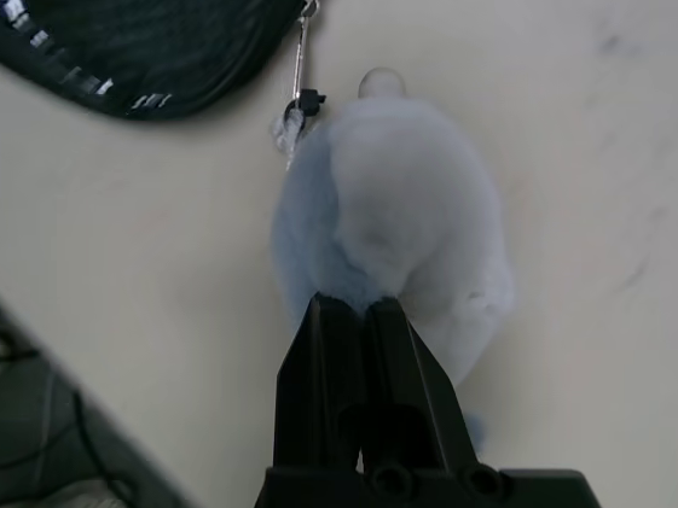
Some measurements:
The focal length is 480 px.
(1) Distance of the spot at column 173, row 86 from the lens, in m? A rough figure will do. Use a full sentence.
Solution: The distance between the lens and the spot at column 173, row 86 is 0.18m.
(2) the spot at column 177, row 104 or the spot at column 481, row 406 nearer to camera
Use a full sentence.
Solution: Measured from the camera, the closer of the spot at column 177, row 104 and the spot at column 481, row 406 is the spot at column 177, row 104.
(3) Give me the depth of the spot at column 50, row 103. Answer in m. A rough figure will do. Use a full sentence.
Solution: From the lens, the spot at column 50, row 103 is about 0.18m away.
(4) Depth of the spot at column 280, row 15 from the viewer, in m? A rough figure will do. Use a full sentence.
Solution: The spot at column 280, row 15 lies at roughly 0.18m from the camera.
(5) More than 0.08m between the camera and the spot at column 271, row 63? True or false?
Solution: True
(6) depth of the spot at column 366, row 68
Answer in m. A rough figure will do. Use a full sentence.
Solution: The camera's distance to the spot at column 366, row 68 comes out to 0.19m.
